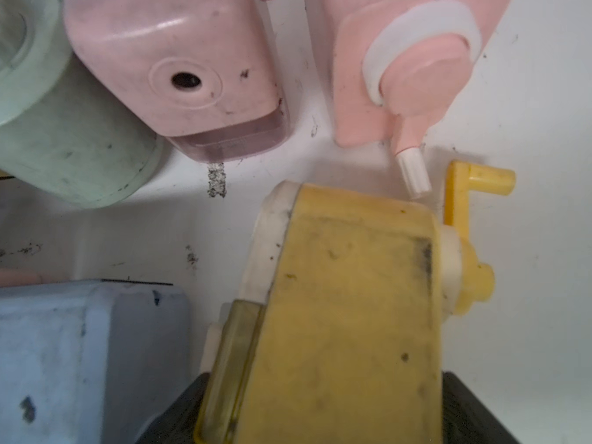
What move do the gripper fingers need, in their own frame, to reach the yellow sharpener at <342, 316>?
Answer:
Right by 3 millimetres, up by 33 millimetres, back by 4 millimetres.
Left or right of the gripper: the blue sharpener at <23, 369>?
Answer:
Left.
